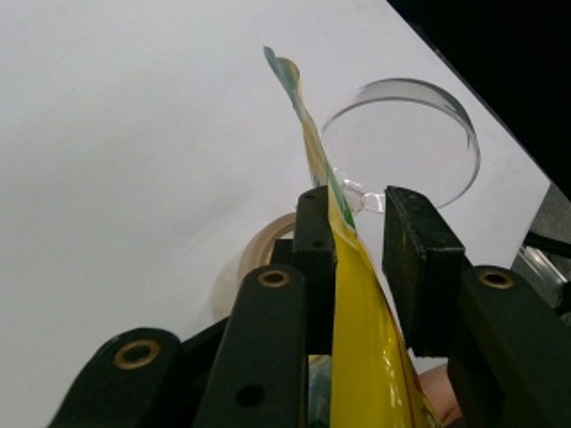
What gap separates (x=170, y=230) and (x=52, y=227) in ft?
0.233

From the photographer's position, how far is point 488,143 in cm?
43.5

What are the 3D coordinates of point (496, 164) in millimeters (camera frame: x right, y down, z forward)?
(246, -57, 428)

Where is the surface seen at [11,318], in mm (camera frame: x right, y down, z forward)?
(-158, 61, 239)

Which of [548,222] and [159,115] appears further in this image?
[548,222]

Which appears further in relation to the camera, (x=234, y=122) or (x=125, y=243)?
(x=234, y=122)

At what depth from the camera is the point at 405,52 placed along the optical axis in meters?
0.432

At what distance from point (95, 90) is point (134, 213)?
9.9 cm

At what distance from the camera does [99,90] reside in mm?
299

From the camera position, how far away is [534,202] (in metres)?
0.432

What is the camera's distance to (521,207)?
0.422m

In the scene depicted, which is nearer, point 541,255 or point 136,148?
point 136,148

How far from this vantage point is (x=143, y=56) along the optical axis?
1.050 feet

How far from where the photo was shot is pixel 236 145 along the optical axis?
32.4cm

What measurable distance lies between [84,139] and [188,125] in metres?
0.073

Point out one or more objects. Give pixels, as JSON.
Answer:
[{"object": "tape roll", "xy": [256, 259]}, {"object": "cup", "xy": [402, 143]}]

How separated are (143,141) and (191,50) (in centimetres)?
9.7

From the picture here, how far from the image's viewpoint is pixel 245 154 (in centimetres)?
32.5
